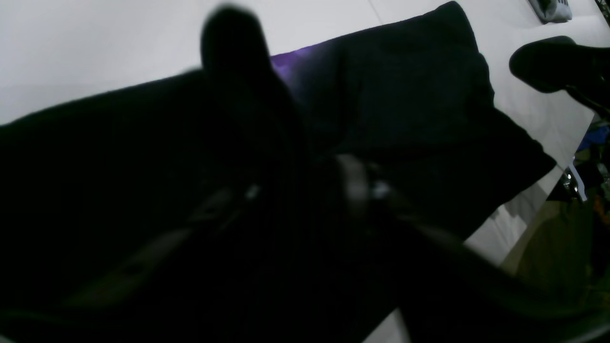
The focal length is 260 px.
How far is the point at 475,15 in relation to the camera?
31.5cm

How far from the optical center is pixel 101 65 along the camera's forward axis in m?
0.140

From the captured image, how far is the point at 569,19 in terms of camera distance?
0.411 meters

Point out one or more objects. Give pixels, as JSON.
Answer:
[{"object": "T-shirt", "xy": [405, 95]}]

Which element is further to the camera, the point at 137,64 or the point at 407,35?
the point at 407,35

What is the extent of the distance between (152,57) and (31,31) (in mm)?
57

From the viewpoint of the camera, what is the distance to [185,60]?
14.8 centimetres

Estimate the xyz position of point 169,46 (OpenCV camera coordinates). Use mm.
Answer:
(-85, -77, 155)

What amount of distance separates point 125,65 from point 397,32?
21.7 cm

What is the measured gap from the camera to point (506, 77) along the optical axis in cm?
31.3

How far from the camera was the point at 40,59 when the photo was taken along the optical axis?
13.0 centimetres

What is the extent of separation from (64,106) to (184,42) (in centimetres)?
7.1

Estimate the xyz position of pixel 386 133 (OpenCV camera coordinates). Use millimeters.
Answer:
(55, -29, 185)

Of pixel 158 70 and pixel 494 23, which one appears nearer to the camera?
pixel 158 70

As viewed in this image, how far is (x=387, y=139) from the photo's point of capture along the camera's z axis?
18.4cm

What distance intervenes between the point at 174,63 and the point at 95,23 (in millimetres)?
48

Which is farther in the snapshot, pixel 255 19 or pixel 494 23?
pixel 494 23

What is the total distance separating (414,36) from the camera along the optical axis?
23.6cm
